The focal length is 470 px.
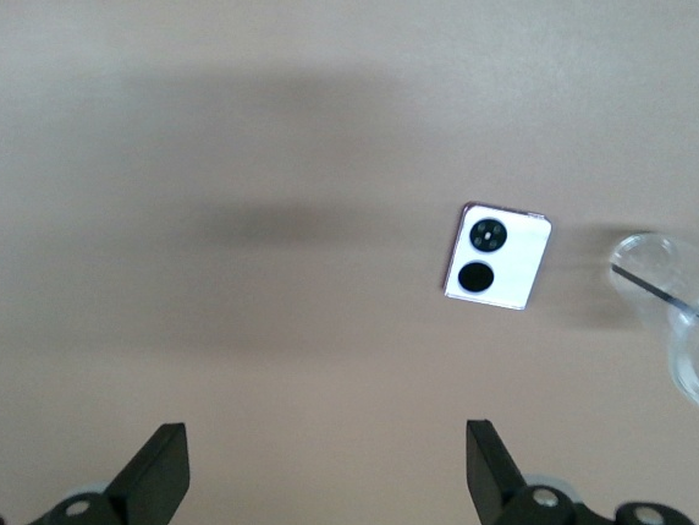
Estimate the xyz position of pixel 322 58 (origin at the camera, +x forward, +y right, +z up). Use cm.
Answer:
(37.5, -2.2, 16.3)

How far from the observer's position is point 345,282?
1.456ft

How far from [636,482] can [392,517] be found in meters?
0.268

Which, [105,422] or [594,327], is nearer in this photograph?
[594,327]

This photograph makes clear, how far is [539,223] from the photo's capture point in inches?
15.88

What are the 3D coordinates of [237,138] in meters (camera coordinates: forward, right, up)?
(0.405, -0.096, 0.106)

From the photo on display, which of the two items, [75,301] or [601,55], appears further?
[75,301]

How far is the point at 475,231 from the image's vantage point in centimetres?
40.9

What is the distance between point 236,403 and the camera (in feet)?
1.659

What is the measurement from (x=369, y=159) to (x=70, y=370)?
0.389 meters

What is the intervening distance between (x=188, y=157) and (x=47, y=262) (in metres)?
0.186

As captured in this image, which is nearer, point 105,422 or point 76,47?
point 76,47

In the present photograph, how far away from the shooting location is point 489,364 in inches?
18.20

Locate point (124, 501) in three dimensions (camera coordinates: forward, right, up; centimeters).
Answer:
(11.4, -5.4, -5.7)

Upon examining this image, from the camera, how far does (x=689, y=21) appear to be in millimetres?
342

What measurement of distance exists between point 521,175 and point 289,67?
0.694ft

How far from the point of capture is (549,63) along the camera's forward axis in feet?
1.184

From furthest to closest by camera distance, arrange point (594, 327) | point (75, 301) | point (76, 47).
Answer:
1. point (75, 301)
2. point (594, 327)
3. point (76, 47)

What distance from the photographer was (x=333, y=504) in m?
0.547

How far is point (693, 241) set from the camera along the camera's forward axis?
40.0 cm

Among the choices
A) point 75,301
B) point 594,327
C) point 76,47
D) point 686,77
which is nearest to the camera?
point 686,77

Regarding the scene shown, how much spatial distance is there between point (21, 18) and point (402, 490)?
1.894 ft

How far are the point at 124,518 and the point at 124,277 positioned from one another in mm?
389
